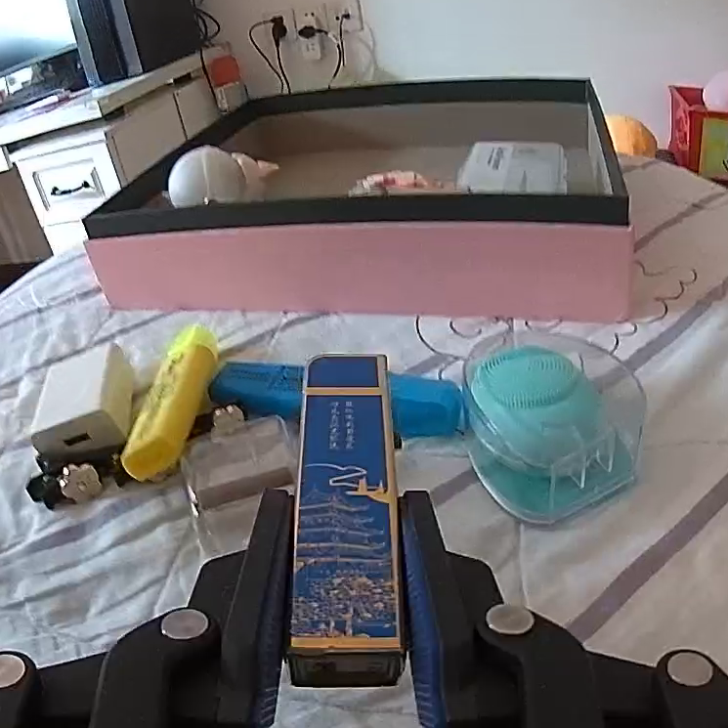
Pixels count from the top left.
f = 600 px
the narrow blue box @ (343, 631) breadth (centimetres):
1.8
